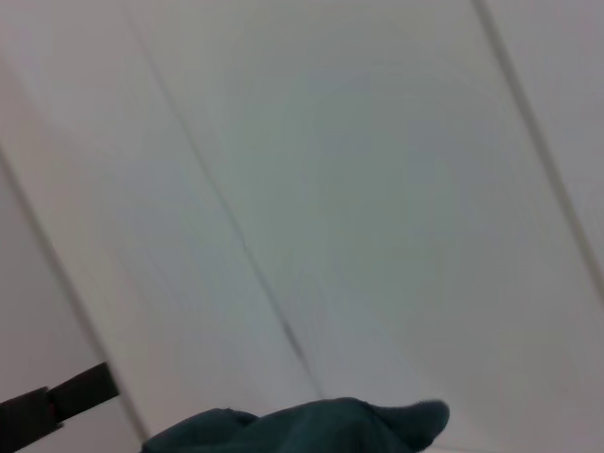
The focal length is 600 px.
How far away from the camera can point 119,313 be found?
102.9 cm

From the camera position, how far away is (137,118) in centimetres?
71.6

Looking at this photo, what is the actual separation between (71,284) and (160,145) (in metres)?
0.553

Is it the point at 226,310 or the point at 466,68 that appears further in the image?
the point at 226,310

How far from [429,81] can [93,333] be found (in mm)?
965

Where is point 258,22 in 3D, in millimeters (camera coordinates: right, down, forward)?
(-36, -169, 505)

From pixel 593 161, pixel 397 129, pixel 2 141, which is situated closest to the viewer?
pixel 593 161

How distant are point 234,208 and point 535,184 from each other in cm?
34.2

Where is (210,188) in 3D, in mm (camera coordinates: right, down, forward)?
(-101, -42, 664)

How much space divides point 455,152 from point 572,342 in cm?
15.3

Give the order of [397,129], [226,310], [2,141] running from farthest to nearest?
[2,141] → [226,310] → [397,129]

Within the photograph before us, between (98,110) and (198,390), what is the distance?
0.429m

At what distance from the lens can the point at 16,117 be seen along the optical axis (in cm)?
100.2

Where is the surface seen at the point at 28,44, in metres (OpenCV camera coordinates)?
(-0.377, -0.251, 0.850)

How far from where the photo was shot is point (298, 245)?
23.16 inches

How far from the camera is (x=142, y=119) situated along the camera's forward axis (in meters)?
0.708

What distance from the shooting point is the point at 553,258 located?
15.62 inches

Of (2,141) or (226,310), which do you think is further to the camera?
(2,141)

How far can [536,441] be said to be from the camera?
1.539 ft

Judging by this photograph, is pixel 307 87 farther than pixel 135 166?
No

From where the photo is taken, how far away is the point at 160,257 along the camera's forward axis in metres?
0.826

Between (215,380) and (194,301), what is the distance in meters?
0.127

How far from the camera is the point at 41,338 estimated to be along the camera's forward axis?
3.808 ft
